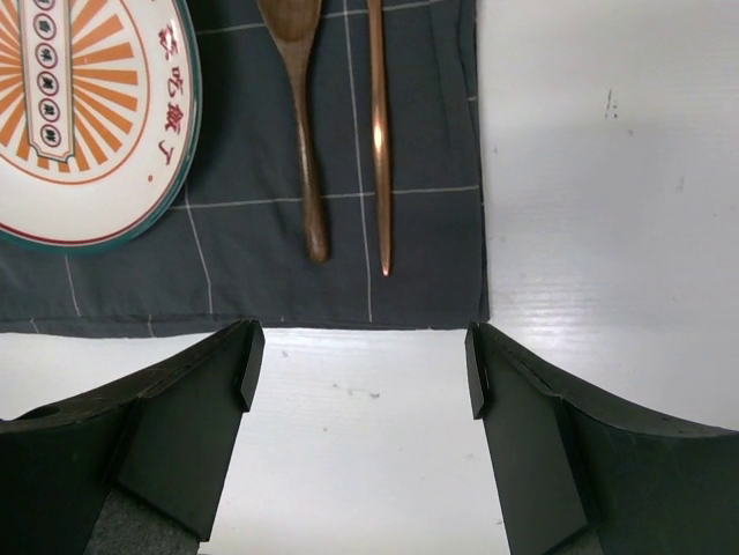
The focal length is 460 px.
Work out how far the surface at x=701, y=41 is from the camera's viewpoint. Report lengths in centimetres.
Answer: I'd estimate 20.2 centimetres.
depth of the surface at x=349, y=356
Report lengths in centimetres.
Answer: Close to 28.8 centimetres.
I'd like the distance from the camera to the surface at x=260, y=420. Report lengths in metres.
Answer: Maybe 0.317 metres.
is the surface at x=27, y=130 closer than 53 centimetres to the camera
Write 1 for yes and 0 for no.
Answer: 1
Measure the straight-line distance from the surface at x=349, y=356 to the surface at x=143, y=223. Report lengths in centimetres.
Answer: 14.3 centimetres or so.
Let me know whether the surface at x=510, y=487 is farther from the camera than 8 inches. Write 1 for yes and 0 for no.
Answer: 0
